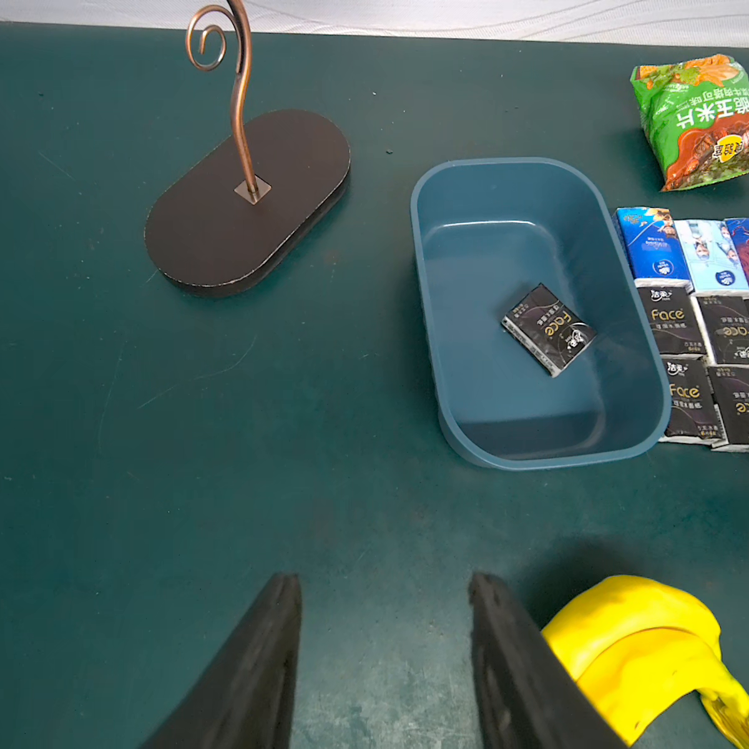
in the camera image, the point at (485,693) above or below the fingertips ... below
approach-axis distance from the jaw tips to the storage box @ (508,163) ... 32 cm
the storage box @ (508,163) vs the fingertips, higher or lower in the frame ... higher
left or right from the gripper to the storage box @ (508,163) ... right
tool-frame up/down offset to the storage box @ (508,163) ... up: 7 cm
